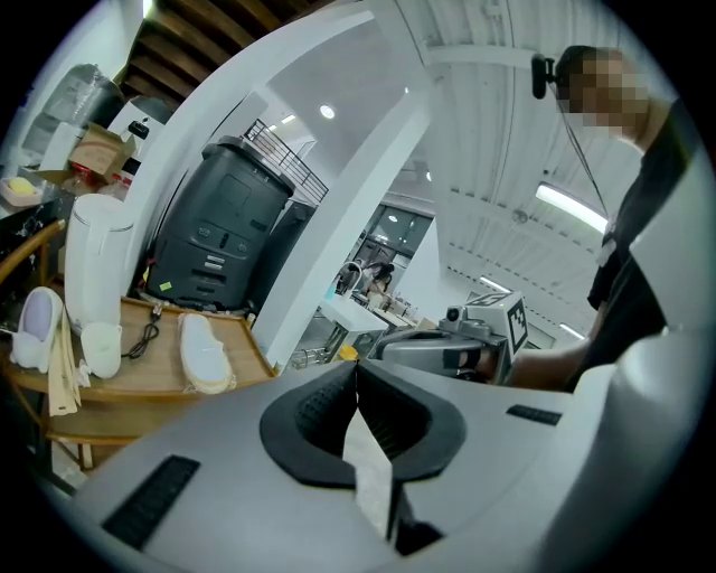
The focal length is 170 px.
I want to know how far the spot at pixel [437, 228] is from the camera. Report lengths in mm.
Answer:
About 3264 mm
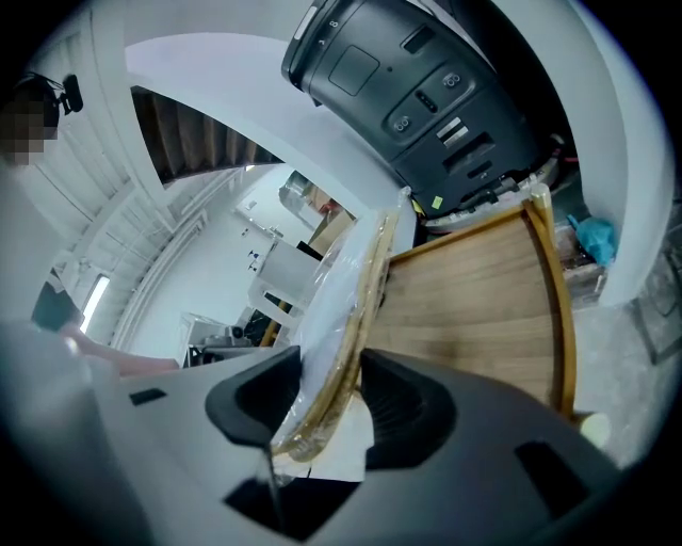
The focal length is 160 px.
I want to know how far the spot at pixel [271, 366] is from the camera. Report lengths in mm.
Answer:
About 68 mm
